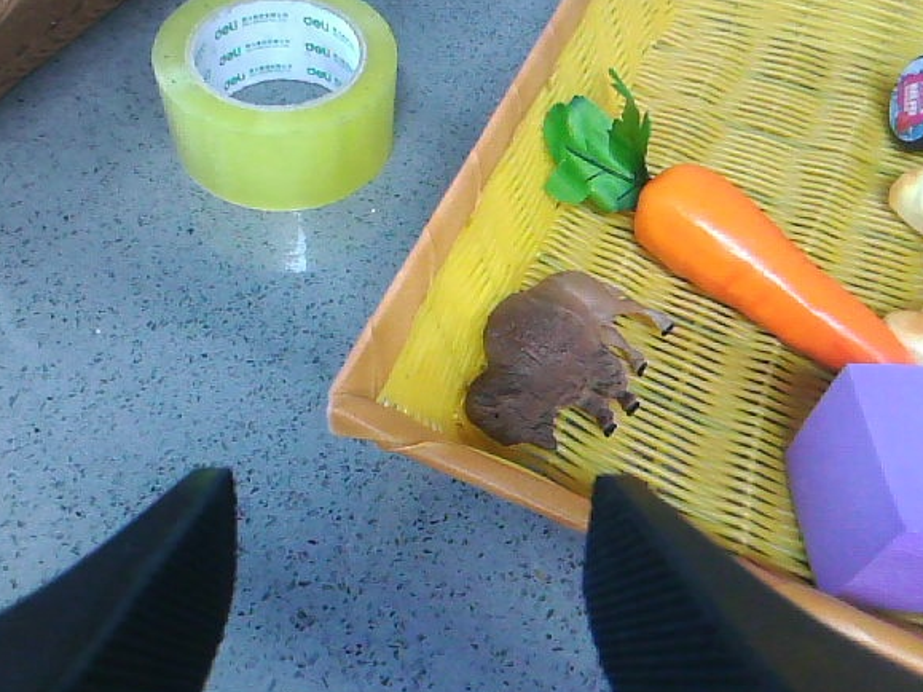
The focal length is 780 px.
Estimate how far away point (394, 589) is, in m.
0.28
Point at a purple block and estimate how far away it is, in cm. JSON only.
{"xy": [866, 482], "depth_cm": 23.5}
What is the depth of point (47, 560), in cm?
27.7
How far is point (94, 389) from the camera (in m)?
0.31
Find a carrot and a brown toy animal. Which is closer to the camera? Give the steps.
Carrot: pixel (753, 273), depth ≈ 31.4 cm
Brown toy animal: pixel (553, 357), depth ≈ 27.8 cm
Comparison: 27.8 < 31.4
Closer: brown toy animal
